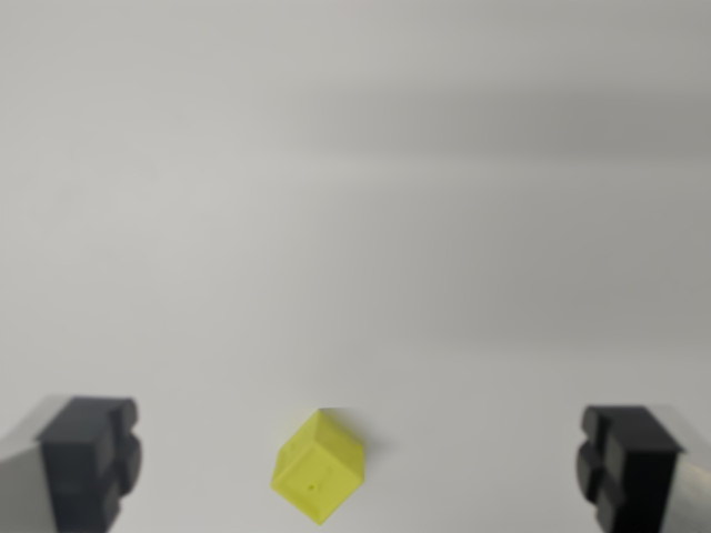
Q: I'm curious how wide the yellow cube is. Tell me briefly.
A: Looks like 8.4 cm.
Q: I want to know how far the yellow cube is from the camera. Tell me briefly.
A: Approximately 45.1 cm.
